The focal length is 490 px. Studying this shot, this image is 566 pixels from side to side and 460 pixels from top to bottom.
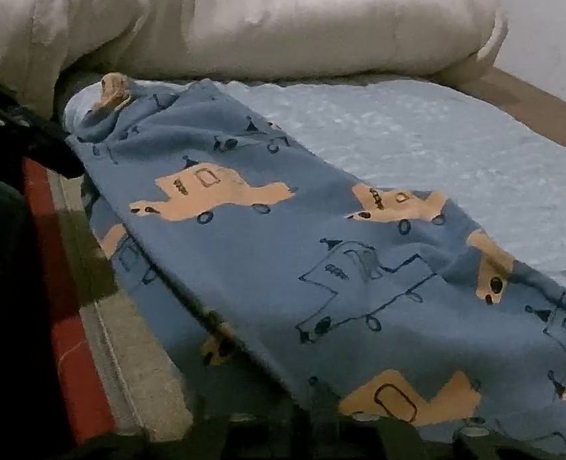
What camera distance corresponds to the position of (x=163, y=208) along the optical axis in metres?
0.263

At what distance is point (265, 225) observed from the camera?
0.855 ft

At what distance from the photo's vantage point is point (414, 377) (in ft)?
0.581

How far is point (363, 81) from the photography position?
2.420 feet

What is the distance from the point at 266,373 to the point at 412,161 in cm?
31.9

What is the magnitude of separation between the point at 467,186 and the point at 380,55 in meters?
0.394

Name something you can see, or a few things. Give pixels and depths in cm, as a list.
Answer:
- bulky cream duvet [232,9]: 56.3 cm

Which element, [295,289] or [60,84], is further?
[60,84]

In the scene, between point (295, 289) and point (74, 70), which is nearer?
point (295, 289)

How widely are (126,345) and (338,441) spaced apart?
170 millimetres

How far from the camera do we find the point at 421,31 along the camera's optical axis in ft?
2.535

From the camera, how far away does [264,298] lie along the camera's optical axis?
0.687 feet

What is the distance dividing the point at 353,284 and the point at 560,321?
4.26 inches

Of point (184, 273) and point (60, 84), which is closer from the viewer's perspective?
point (184, 273)

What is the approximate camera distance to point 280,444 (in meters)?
0.094

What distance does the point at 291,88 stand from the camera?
62.4 centimetres

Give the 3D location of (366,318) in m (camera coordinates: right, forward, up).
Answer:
(0.034, 0.201, -0.036)

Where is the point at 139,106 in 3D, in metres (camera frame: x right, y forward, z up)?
(-0.107, 0.359, 0.093)
